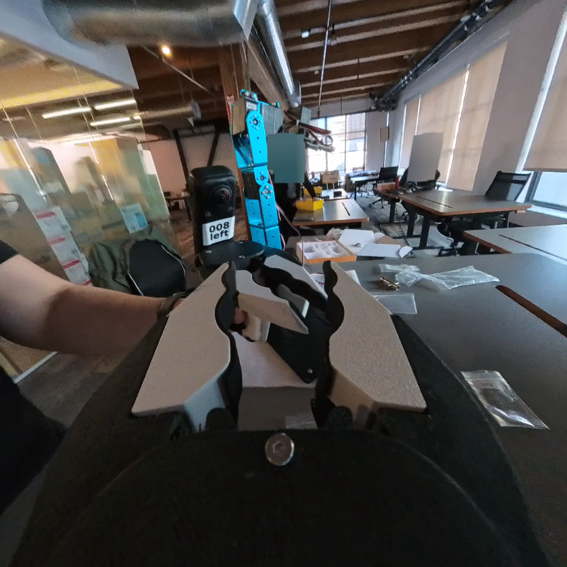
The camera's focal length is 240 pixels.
Q: how far away is the surface at (174,531) from the camera in this shot
A: 4 centimeters
Q: is the surface at (557,221) closer than 170 centimeters to the camera
Write 1 for yes and 0 for no.
A: 0
Q: Is it the surface at (548,98) or the surface at (458,356) that's closer to the camera?
A: the surface at (458,356)
Q: Give me the direct distance from the surface at (239,248) to the surface at (44,103).
A: 330 centimeters
